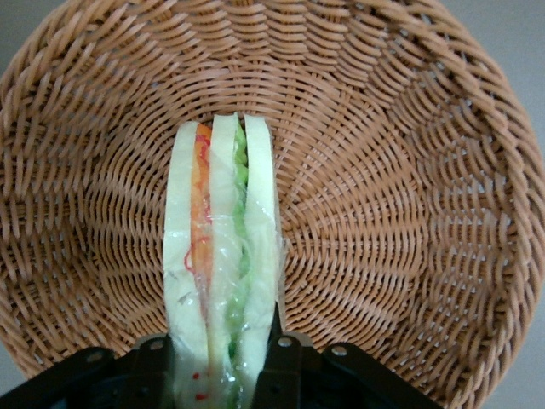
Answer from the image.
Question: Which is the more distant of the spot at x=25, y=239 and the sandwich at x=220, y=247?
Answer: I'd go with the spot at x=25, y=239.

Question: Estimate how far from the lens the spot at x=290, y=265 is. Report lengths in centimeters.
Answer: It's about 21.3 cm away.

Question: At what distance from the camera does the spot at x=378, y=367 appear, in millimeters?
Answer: It's 98 mm away.

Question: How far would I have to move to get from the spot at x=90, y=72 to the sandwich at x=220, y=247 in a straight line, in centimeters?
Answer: Around 11.9 cm, point to point.

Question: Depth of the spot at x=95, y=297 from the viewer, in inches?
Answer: It's 8.5 in away.

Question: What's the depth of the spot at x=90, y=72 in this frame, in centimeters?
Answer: I'd say 16.5 cm.

